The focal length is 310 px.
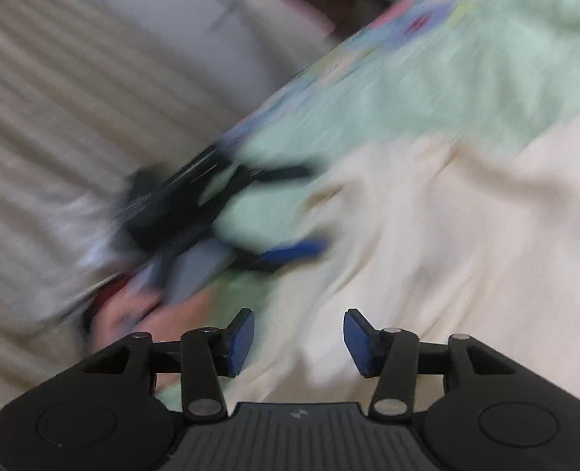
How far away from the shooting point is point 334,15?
0.840 m

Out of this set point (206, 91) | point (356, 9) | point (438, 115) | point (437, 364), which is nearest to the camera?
point (437, 364)

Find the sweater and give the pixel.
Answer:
(487, 245)

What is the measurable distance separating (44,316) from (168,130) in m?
0.926

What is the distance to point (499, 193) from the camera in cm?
23.0

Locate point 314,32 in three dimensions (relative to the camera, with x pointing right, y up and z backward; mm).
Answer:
(80, 676, -898)

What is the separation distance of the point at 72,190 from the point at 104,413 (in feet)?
3.855

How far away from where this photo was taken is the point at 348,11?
82.0 cm

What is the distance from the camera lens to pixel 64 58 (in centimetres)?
96.8

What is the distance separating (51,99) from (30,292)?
29.57 inches

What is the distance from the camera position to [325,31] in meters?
0.898

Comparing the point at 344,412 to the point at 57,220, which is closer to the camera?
the point at 344,412

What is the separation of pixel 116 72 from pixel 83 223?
2.416ft

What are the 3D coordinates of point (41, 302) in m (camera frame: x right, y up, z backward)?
(-0.801, -0.212, -0.773)

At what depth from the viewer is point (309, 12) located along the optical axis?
84.9cm

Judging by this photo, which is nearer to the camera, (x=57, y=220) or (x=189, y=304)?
(x=189, y=304)

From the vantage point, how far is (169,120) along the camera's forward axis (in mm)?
1310

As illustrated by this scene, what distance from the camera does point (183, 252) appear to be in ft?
0.823
